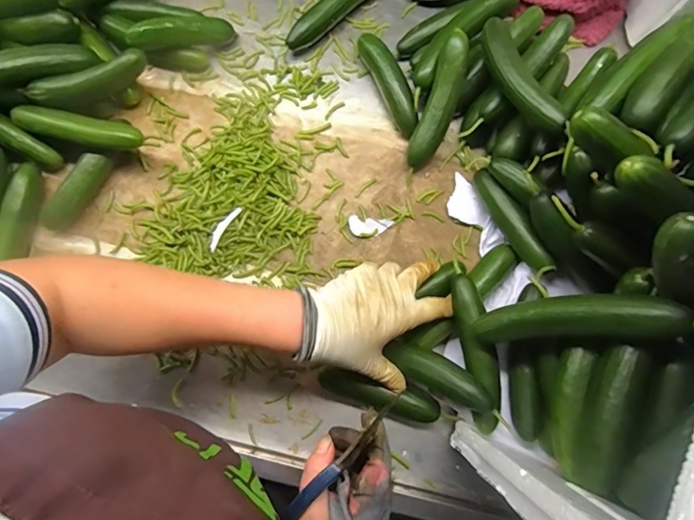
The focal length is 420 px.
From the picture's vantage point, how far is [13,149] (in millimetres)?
454

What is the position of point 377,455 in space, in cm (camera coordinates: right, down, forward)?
(2.3, 14.9, 32.0)

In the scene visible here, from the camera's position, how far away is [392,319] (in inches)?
14.48

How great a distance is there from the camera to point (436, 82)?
436 millimetres

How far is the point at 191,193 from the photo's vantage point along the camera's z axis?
18.41 inches

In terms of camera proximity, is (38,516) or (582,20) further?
(582,20)

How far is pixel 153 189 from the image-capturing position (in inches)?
18.72

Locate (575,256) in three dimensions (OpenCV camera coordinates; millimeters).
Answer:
(208, -3, 382)

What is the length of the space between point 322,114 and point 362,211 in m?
0.13

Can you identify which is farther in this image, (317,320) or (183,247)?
(183,247)

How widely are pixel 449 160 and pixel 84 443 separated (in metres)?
0.42

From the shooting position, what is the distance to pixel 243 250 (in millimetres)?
454

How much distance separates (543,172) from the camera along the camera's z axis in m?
0.43

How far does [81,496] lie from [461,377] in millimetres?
290

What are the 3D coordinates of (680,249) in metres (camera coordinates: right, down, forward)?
(0.200, -0.006, 0.252)

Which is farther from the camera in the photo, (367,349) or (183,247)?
(183,247)

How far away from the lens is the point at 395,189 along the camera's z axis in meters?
0.47

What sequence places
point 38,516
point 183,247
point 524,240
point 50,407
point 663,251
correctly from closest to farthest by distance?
point 38,516, point 50,407, point 663,251, point 524,240, point 183,247

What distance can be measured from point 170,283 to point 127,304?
1.36 inches

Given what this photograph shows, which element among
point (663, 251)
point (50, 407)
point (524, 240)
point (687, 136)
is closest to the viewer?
point (50, 407)

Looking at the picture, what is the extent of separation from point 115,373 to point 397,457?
1.002ft

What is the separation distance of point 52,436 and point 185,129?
0.38m

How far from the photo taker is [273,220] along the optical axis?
1.493ft
